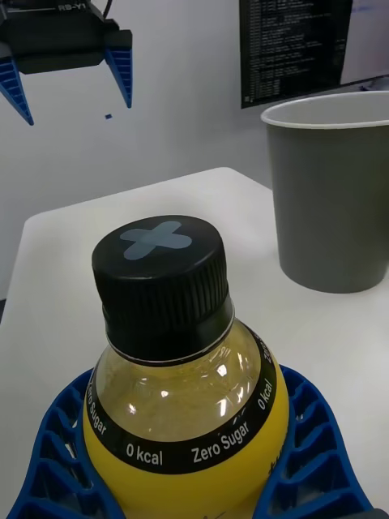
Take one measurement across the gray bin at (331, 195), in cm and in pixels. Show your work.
Physical size ≈ 28.9 cm
Opposite edges: (324, 96), (342, 293)
Size in the image = √((342 - 324)² + (293 - 96)²) = 198 px
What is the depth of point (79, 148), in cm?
158.2
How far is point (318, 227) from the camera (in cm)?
39.4
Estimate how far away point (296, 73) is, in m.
1.48
